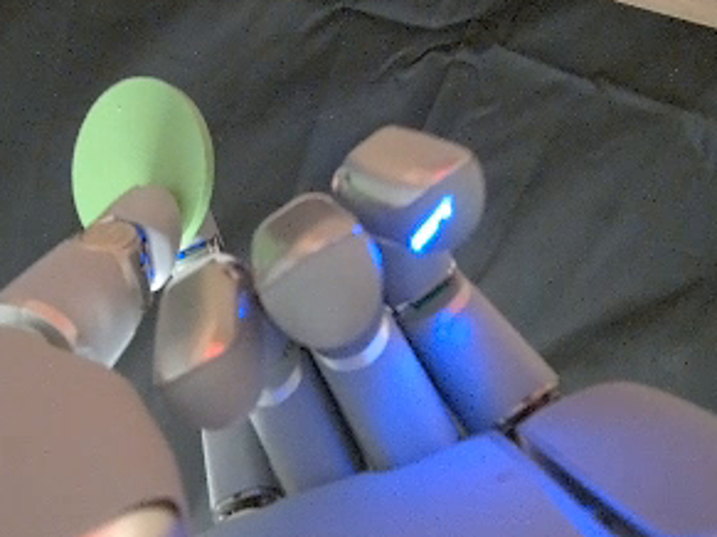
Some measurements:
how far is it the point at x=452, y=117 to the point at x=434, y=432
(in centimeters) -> 49.5
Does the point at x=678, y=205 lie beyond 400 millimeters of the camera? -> yep
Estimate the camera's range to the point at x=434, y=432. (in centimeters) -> 9.6
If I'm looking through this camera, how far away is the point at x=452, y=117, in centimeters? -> 56.1
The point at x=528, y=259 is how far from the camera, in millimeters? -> 570
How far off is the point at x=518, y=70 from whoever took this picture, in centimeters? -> 55.5
